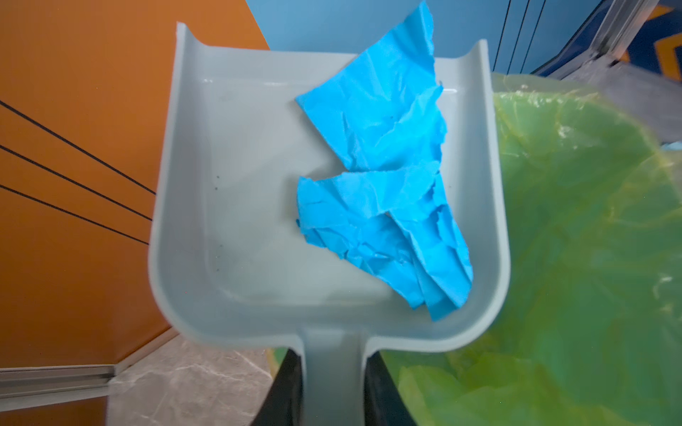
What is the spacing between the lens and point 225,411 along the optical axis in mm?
384

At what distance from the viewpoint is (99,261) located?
32.0 cm

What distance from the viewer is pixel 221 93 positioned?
0.352 ft

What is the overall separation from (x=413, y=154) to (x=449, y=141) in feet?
0.074

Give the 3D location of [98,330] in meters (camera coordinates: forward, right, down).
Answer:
(0.417, -0.409, 0.200)

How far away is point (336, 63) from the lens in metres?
0.110

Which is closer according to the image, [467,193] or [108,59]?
[467,193]

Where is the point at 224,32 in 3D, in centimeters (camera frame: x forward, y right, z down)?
(21.5, -9.8, -14.8)

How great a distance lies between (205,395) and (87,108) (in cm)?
42.7

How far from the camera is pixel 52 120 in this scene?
0.669ft

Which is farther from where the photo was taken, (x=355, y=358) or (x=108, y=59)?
(x=108, y=59)

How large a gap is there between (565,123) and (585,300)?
0.346 feet

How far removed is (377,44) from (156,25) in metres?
0.198

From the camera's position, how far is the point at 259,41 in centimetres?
23.4

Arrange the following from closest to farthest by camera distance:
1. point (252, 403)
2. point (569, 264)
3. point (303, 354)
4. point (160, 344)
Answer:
1. point (303, 354)
2. point (569, 264)
3. point (252, 403)
4. point (160, 344)

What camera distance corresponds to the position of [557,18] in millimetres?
393

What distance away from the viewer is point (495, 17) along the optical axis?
1.118 ft
